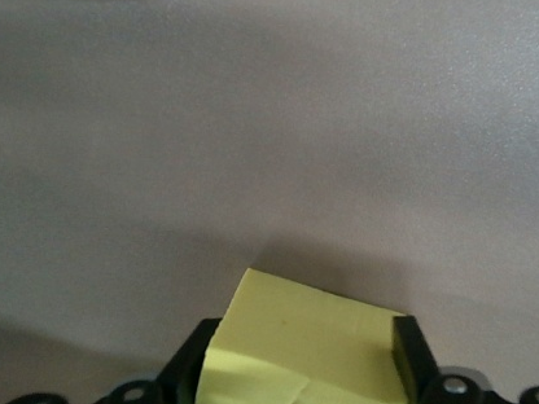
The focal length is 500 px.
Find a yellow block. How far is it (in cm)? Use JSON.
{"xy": [302, 386], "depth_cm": 12.5}
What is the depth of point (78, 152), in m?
0.17
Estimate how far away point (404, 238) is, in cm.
17.7
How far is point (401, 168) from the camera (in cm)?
17.3
